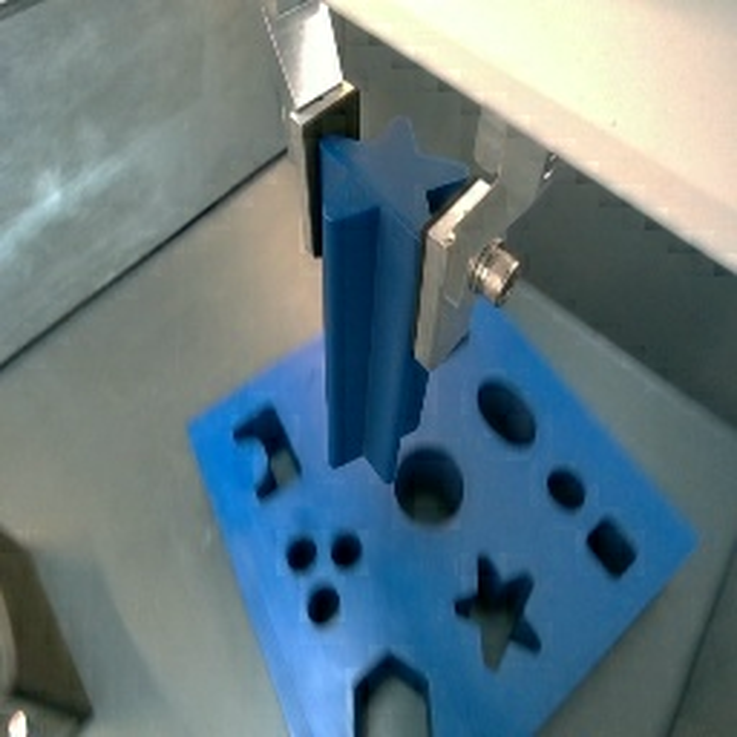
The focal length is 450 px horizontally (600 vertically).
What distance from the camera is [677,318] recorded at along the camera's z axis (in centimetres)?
33.2

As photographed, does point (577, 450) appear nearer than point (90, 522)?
Yes

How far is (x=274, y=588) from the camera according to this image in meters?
0.254

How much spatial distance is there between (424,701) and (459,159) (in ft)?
1.128

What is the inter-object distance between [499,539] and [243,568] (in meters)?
0.149

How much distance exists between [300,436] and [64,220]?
0.319 metres

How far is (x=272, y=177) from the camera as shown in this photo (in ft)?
1.717

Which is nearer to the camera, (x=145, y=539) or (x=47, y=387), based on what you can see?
(x=145, y=539)

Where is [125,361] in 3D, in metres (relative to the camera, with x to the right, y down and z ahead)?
(-0.215, -0.005, 0.408)

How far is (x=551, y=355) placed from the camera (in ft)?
1.243

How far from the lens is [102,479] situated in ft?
1.158

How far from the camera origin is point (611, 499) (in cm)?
26.6

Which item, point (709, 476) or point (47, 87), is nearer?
point (709, 476)

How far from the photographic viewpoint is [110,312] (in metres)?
0.439

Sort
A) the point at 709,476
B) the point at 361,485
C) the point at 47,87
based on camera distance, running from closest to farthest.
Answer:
the point at 361,485, the point at 709,476, the point at 47,87

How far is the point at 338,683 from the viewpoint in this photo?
0.755ft

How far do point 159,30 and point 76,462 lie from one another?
35.5cm

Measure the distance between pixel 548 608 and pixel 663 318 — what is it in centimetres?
20.6

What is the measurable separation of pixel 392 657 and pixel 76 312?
39.5 cm

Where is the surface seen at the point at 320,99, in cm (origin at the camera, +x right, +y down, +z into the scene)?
(-1.1, -5.7, 12.6)

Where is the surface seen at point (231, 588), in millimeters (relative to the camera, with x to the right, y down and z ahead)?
(-88, 114, 307)

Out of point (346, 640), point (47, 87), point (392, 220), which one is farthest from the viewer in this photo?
point (47, 87)

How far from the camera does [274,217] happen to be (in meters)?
0.488
